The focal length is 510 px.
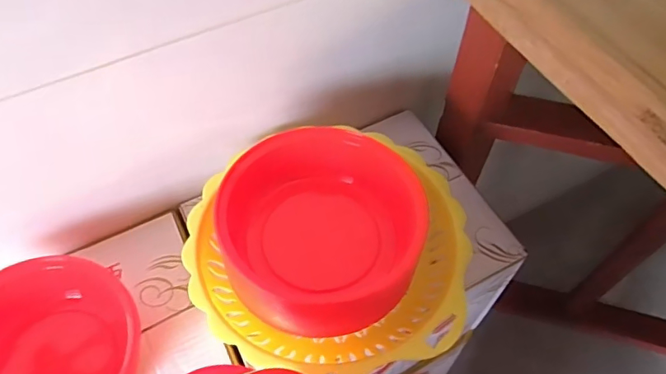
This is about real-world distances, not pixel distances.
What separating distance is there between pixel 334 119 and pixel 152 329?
308mm

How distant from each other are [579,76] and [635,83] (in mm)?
49

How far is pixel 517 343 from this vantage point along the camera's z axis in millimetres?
1060

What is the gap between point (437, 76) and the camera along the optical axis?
589 millimetres

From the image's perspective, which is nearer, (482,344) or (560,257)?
(482,344)

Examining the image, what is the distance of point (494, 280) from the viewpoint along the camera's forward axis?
0.56 metres

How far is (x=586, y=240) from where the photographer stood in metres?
1.32

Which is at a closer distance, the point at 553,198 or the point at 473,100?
the point at 473,100

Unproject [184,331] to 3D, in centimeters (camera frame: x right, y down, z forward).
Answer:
(-14.2, 13.8, 48.3)

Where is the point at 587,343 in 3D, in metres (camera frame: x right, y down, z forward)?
(0.498, 0.308, 0.990)

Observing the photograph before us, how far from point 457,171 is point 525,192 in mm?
974

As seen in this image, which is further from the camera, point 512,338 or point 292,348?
point 512,338

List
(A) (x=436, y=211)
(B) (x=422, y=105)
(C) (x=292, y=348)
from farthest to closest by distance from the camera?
1. (B) (x=422, y=105)
2. (A) (x=436, y=211)
3. (C) (x=292, y=348)

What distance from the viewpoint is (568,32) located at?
334 mm

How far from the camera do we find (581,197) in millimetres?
1283

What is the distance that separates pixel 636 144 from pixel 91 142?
1.630 feet

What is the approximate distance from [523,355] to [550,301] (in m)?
0.15

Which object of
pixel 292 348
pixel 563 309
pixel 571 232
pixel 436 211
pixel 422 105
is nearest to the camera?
pixel 292 348

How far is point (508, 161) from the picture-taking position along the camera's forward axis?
1.46 metres

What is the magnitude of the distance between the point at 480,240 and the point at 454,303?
12.1 cm

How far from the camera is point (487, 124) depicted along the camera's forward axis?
545 mm

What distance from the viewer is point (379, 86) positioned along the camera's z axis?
0.60 m

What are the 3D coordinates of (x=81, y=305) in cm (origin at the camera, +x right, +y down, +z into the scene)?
(-23.2, 10.9, 46.6)
